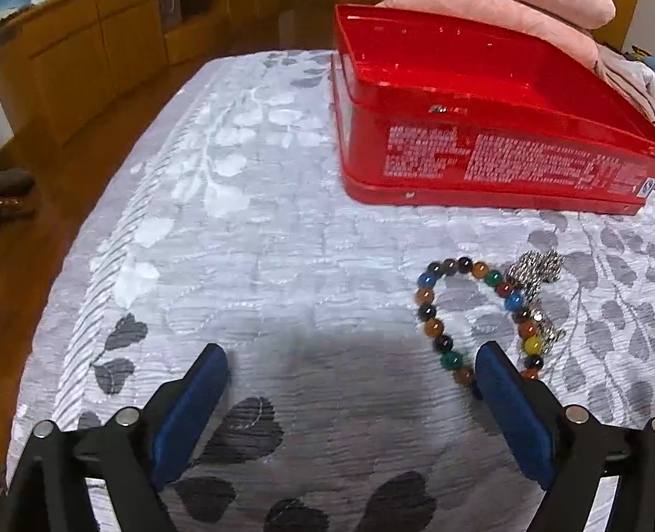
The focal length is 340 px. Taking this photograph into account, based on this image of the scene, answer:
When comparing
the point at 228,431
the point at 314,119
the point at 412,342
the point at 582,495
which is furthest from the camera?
the point at 314,119

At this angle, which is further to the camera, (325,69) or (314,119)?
(325,69)

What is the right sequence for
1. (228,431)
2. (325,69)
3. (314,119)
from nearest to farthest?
(228,431) < (314,119) < (325,69)

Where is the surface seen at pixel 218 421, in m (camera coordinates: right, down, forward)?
(-0.040, 0.056, 0.109)

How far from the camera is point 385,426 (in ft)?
0.360

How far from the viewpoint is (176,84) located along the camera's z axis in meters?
1.326

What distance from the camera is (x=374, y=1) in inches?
107.51

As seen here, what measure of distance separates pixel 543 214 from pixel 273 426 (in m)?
0.190

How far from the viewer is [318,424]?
0.361 feet

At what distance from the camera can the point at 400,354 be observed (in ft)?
0.414

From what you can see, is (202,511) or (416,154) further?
(416,154)

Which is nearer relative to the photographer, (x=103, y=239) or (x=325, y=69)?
(x=103, y=239)

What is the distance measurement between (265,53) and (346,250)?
29.8 centimetres

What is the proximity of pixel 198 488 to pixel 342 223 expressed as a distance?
5.32 inches

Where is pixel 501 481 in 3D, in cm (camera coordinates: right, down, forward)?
(6.2, 8.1, 9.4)

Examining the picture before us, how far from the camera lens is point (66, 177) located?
96.3 cm

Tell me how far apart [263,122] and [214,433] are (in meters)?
0.202

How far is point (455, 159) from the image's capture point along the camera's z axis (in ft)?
0.497

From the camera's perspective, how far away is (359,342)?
5.08 inches

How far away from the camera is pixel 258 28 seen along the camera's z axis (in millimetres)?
1905

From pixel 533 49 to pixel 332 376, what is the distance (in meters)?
0.397

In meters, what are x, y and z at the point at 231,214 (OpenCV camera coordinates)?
(-0.050, -0.026, 0.169)

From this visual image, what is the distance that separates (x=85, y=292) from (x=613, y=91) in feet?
1.355
